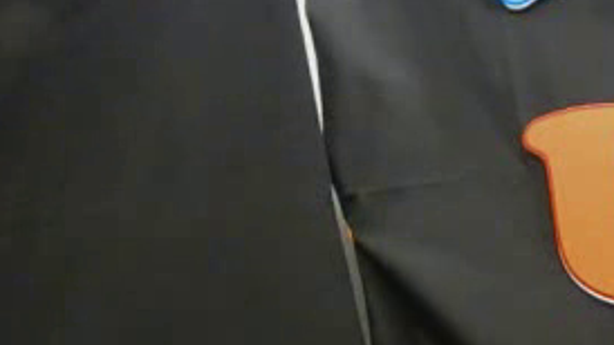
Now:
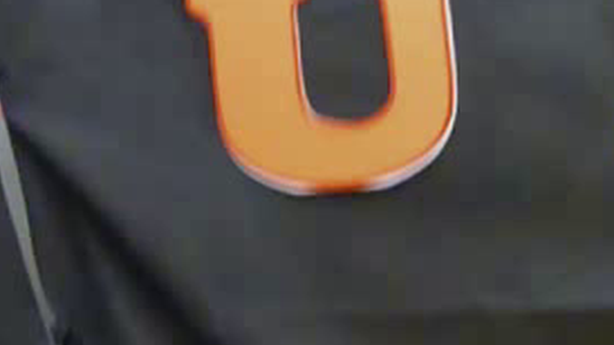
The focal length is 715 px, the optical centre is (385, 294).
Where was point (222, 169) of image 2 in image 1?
[562, 288]
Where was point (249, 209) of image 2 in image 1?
[584, 321]
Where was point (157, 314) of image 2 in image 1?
out of view
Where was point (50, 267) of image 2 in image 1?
out of view
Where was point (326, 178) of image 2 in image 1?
out of view
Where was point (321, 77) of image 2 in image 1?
out of view
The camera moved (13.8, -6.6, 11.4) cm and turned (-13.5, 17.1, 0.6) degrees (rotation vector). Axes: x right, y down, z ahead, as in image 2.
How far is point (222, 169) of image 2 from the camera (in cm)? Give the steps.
Match in image 1: (562, 288)
Lens distortion: too large to triangulate
Depth by eye ≈ 77.0 cm
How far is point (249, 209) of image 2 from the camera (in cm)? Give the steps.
Match in image 1: (584, 321)
Lens distortion: too large to triangulate
Depth by eye ≈ 77.2 cm
